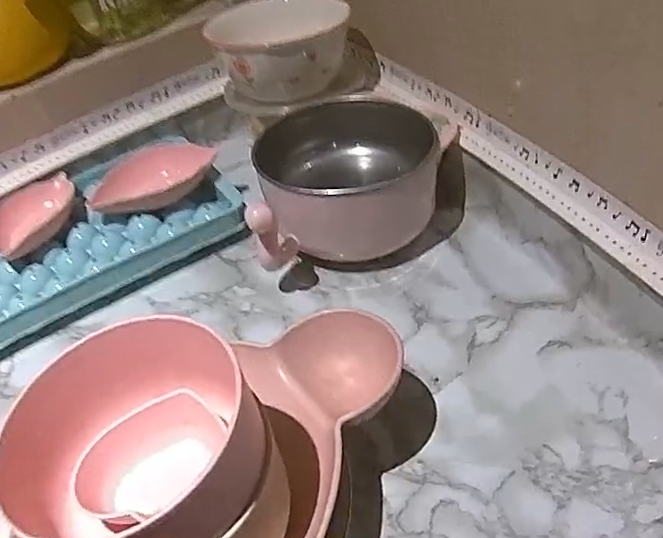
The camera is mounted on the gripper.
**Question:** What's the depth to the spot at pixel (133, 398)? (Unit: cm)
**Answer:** approximately 30.6 centimetres

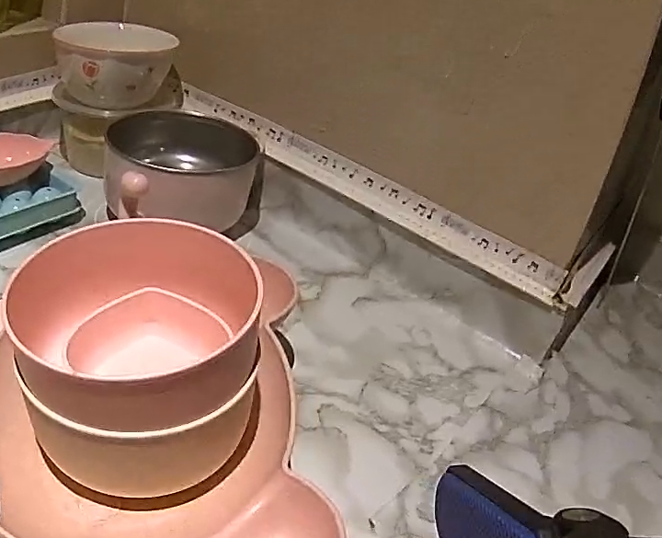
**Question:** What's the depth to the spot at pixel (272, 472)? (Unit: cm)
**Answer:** approximately 30.0 centimetres

